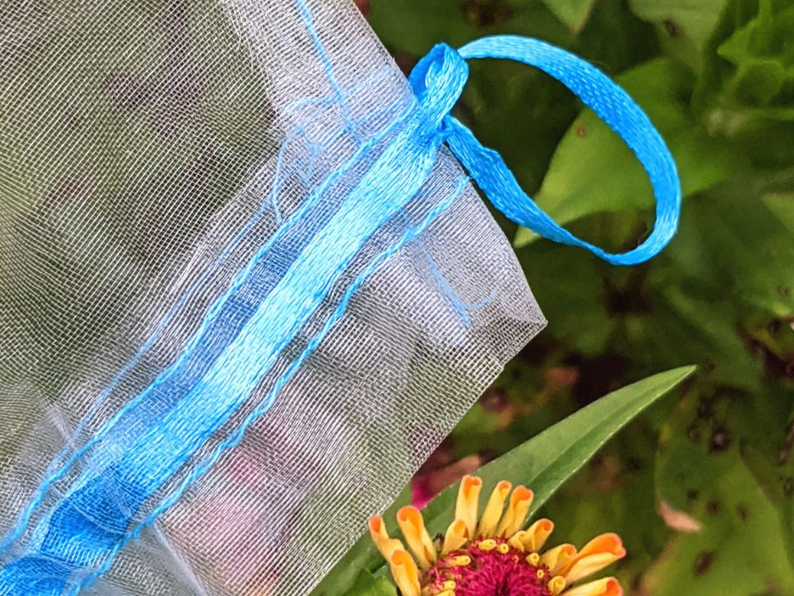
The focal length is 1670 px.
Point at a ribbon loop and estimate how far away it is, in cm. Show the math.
Position in the image: (592, 93)
Opposite edges: (423, 60), (679, 212)
Apparent size = sqrt((679 - 423)^2 + (212 - 60)^2) = 298 px
Real size ≈ 3.8 cm
Depth = focal length * real size / apparent size = 1670 * 3.8 / 298 = 21.3 cm
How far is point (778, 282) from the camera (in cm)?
30.3
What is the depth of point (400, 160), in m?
0.209
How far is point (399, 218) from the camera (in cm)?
21.2
